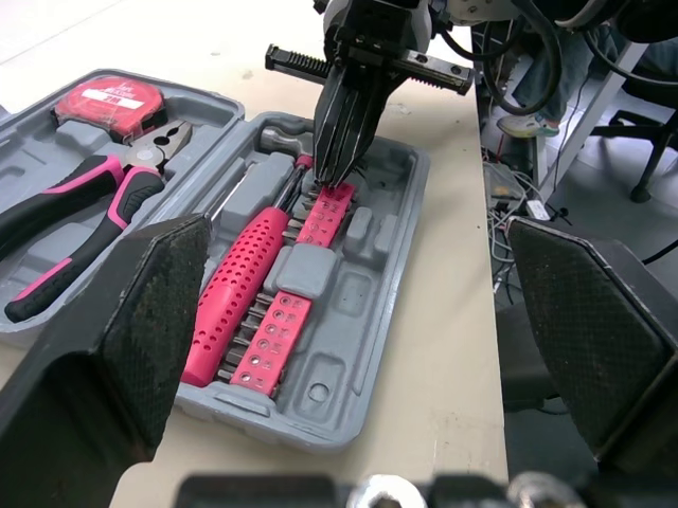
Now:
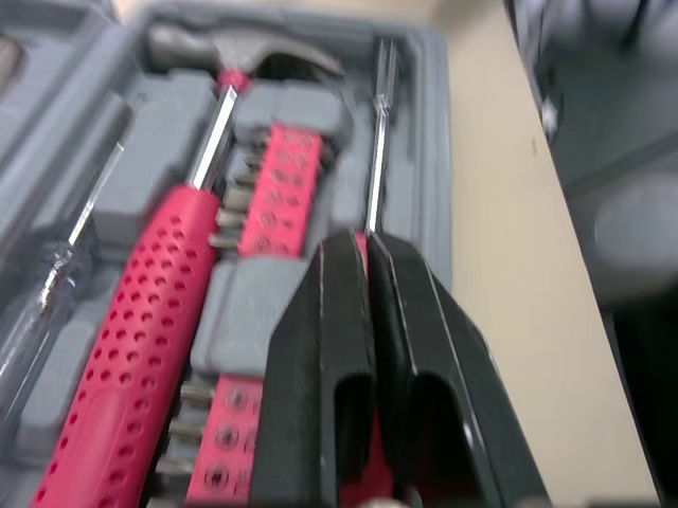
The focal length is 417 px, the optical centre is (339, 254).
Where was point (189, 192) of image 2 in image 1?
[274, 210]
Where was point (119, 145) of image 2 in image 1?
[240, 182]
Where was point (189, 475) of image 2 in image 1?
[256, 328]
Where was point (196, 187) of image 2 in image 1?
[278, 209]
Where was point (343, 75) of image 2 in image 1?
[368, 169]
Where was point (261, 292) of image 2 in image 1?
[305, 260]
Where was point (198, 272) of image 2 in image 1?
[274, 246]
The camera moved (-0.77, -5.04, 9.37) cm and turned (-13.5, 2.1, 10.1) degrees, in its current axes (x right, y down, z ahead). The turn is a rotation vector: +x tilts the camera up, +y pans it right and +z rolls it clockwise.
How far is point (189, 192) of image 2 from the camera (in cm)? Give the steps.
In image 1: (274, 210)
Lens distortion: small
Corrected for the turn = (274, 210) rotated by (13.5, -2.1, -10.1) degrees = (238, 121)
Shift in y = 121 - 192 = -71 px
Pixels from centre = 121 - 254 = -133 px
Depth = (focal length × move down - pixels from centre × move ahead) / shift = (417 × (-5.04) - (-133) × 9.37) / (-71) = (-2101.68 - (-1246.21)) / (-71) = -855.47 / (-71) = 12.0 cm
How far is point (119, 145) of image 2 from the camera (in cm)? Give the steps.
In image 1: (240, 182)
Lens distortion: small
Corrected for the turn = (240, 182) rotated by (13.5, -2.1, -10.1) degrees = (195, 96)
Shift in x = 195 - 119 = 76 px
Pixels from centre = 195 - 339 = -144 px
Depth = (focal length × move right - pixels from centre × move ahead) / shift = (417 × (-0.77) - (-144) × 9.37) / 76 = (-321.09 - (-1349.28)) / 76 = 1028.19 / 76 = 13.5 cm
